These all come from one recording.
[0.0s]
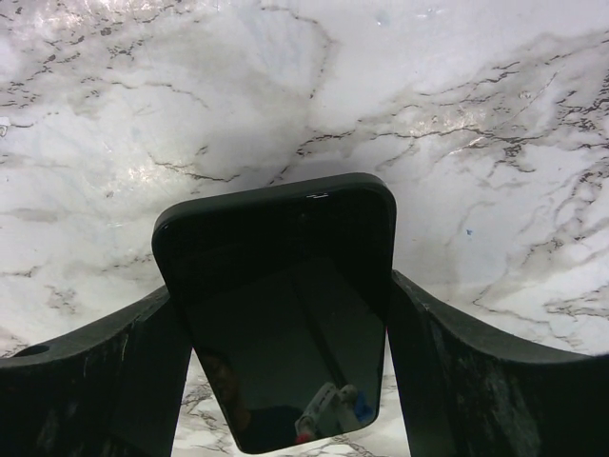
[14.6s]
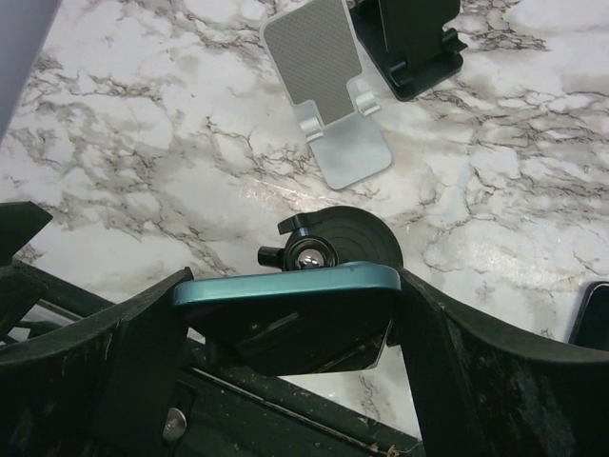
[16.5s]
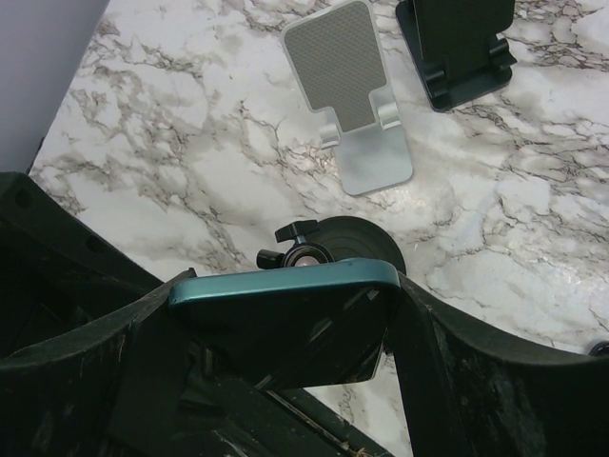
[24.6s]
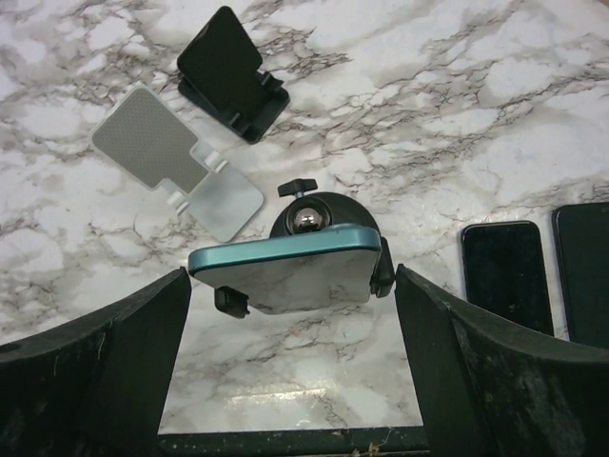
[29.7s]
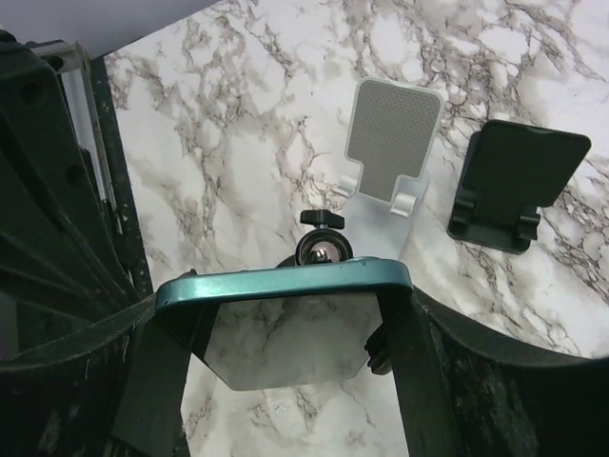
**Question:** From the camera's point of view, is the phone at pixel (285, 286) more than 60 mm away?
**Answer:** Yes

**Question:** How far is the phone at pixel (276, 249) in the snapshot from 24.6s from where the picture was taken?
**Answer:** It's roughly 145 mm from the lens.

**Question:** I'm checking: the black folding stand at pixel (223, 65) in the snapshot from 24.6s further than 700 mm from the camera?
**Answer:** No

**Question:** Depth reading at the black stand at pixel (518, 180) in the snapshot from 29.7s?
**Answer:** Maybe 283 mm.

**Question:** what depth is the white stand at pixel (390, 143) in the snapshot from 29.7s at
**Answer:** Roughly 284 mm.

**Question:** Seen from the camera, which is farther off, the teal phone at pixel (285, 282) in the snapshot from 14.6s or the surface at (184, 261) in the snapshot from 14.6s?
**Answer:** The surface at (184, 261) in the snapshot from 14.6s, by depth.

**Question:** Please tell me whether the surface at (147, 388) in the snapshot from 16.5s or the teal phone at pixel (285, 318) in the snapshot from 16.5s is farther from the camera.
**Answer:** The teal phone at pixel (285, 318) in the snapshot from 16.5s, by depth.

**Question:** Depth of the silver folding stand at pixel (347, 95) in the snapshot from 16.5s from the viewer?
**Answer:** Somewhere near 285 mm.

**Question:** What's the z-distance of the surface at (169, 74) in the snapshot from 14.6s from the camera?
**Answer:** 415 mm or so.

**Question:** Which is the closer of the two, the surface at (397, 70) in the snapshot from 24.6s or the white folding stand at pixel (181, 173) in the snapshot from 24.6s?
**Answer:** The white folding stand at pixel (181, 173) in the snapshot from 24.6s sits closer.

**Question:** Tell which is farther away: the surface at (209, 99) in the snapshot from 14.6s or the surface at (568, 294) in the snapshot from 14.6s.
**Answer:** The surface at (209, 99) in the snapshot from 14.6s sits farther back.

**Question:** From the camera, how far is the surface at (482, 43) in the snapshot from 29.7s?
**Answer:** Around 412 mm.

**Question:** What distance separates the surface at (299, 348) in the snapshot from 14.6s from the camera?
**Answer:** 146 mm or so.

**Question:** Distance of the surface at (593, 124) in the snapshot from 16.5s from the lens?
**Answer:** Maybe 303 mm.

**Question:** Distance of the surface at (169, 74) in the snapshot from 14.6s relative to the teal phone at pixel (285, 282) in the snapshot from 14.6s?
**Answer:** approx 392 mm

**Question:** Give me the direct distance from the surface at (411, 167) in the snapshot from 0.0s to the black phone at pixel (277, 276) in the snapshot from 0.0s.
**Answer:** It comes to 59 mm.

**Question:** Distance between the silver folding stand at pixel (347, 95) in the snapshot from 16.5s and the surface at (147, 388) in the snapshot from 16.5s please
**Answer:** Around 247 mm, point to point.

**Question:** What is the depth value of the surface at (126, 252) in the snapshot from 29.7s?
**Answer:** Estimated at 410 mm.

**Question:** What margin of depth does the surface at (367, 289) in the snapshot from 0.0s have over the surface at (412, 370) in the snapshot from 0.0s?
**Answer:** Close to 22 mm.

